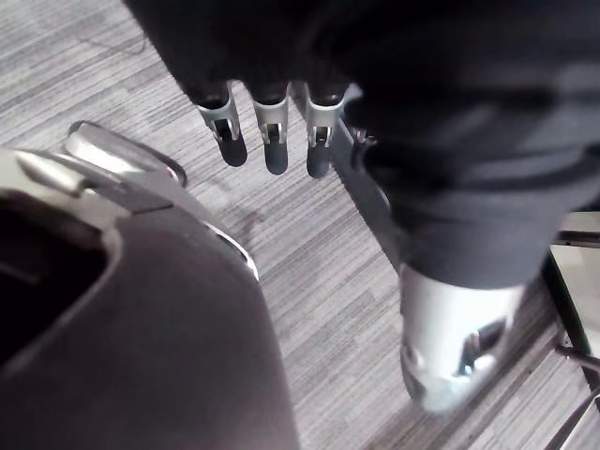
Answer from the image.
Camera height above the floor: 56 cm
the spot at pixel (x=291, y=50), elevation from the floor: 49 cm
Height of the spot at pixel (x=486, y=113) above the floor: 52 cm
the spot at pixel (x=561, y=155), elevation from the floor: 52 cm
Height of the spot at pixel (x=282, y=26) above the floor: 50 cm
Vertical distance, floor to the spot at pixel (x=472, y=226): 51 cm
